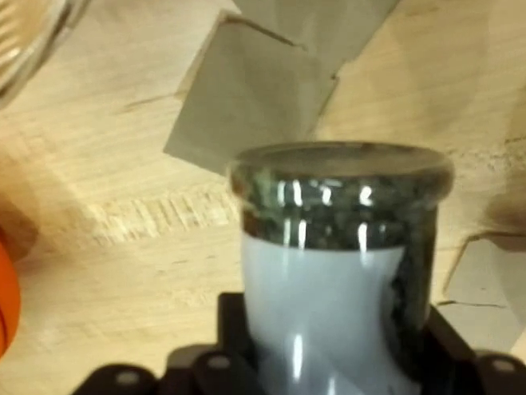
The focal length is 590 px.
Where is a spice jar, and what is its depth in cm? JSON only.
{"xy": [342, 199], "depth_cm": 12.3}
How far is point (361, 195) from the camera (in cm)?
12.3
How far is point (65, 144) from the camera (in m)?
0.235
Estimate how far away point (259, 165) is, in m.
0.134
